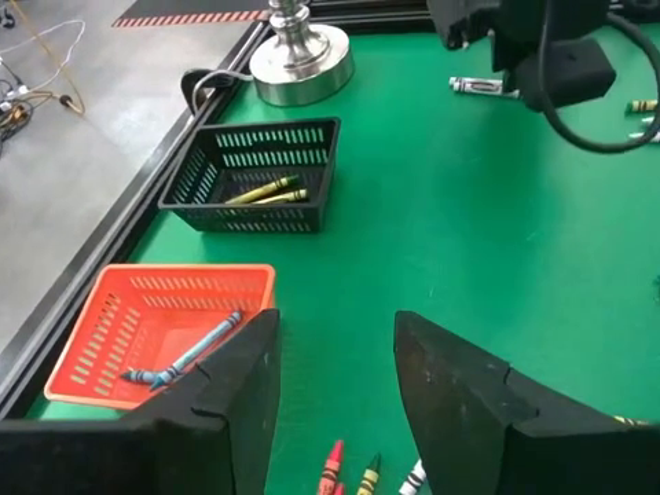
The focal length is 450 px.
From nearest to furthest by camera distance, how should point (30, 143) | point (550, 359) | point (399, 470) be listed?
point (399, 470) → point (550, 359) → point (30, 143)

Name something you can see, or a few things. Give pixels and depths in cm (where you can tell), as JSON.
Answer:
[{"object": "blue crayon", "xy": [191, 354]}, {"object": "black tray", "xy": [253, 173], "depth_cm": 47.7}, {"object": "orange tray", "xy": [129, 330], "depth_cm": 37.2}]

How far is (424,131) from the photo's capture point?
46.8cm

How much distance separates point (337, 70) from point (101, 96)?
96.50 inches

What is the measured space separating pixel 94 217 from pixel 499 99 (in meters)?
1.83

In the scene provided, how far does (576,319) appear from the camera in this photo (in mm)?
322

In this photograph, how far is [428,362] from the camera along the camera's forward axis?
84mm

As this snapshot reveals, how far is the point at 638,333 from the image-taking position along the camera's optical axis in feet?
1.01

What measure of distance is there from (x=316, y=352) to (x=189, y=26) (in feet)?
9.78

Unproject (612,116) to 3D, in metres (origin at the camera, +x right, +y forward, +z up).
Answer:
(0.260, 0.429, 0.121)

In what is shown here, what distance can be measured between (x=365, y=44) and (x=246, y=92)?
0.17 m

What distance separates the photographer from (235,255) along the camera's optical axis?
1.367 feet

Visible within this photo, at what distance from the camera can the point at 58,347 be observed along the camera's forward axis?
0.38 metres

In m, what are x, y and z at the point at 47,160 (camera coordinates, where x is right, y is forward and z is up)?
(-1.466, 2.199, 0.453)

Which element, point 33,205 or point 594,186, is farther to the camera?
point 33,205

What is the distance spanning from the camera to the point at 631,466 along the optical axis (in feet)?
0.14

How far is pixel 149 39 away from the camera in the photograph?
2.78m

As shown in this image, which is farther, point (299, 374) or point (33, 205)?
point (33, 205)
